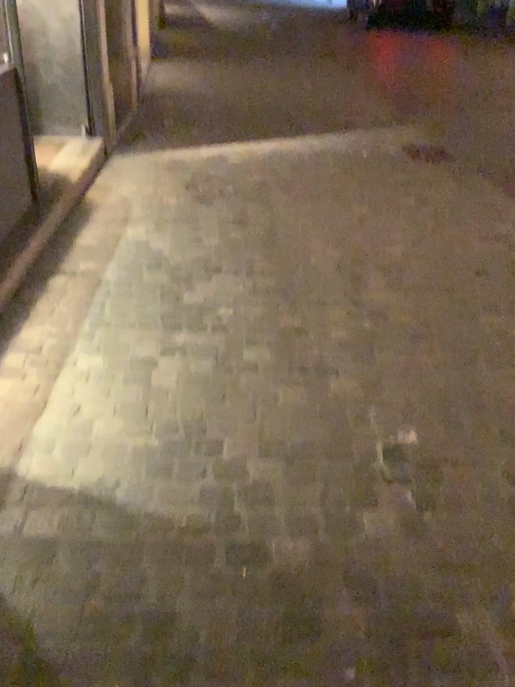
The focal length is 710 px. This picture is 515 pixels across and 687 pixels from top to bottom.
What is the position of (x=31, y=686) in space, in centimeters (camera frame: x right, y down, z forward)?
(-45, 68, 141)

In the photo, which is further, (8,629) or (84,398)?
(84,398)

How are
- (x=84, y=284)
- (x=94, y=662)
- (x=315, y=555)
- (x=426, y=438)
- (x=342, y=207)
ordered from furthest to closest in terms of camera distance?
(x=342, y=207) → (x=84, y=284) → (x=426, y=438) → (x=315, y=555) → (x=94, y=662)

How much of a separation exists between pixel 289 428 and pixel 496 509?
2.17 ft

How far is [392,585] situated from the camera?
1.71m

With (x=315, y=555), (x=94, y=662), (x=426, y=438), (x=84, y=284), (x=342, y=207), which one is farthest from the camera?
(x=342, y=207)

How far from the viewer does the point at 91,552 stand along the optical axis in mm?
1744

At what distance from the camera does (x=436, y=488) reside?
2046mm

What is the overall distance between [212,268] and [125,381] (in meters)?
1.12

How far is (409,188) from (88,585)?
3.83 meters

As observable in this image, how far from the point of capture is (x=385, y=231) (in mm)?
4032

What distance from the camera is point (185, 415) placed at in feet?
7.51

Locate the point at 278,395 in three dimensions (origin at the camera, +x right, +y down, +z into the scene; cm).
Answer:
(7, 18, 243)

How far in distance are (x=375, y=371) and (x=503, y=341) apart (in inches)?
25.3

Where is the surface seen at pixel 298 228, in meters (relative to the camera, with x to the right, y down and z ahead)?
(0.23, -0.65, 3.99)

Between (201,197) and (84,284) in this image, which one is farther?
(201,197)

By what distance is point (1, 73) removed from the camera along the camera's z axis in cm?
336

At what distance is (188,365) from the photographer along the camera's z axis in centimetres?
258

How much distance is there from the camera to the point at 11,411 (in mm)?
2240

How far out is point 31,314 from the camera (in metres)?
2.84

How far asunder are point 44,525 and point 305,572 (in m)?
0.67

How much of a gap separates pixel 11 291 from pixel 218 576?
1.79 m
